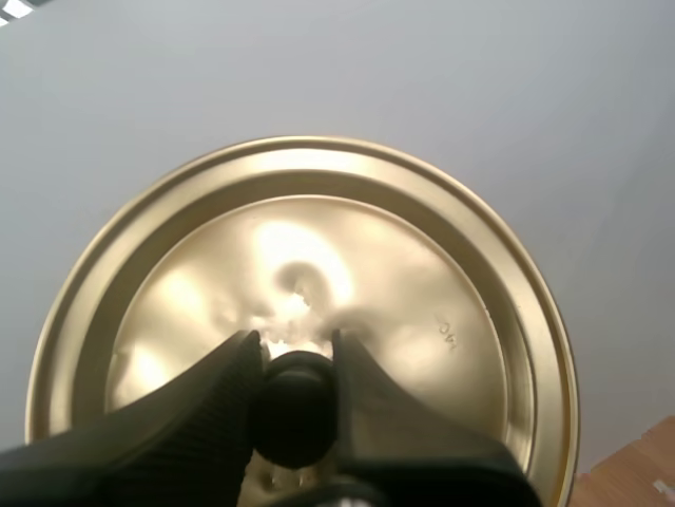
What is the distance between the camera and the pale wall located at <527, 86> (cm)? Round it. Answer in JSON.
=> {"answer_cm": 40}
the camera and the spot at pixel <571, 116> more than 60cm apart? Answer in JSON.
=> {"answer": false}
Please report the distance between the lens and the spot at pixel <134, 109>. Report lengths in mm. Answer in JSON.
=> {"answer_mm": 349}
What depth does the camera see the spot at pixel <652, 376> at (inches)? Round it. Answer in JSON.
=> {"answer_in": 23}
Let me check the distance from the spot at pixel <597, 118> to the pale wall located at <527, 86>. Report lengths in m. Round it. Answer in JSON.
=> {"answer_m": 0.09}
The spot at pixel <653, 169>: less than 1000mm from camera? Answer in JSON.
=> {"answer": true}
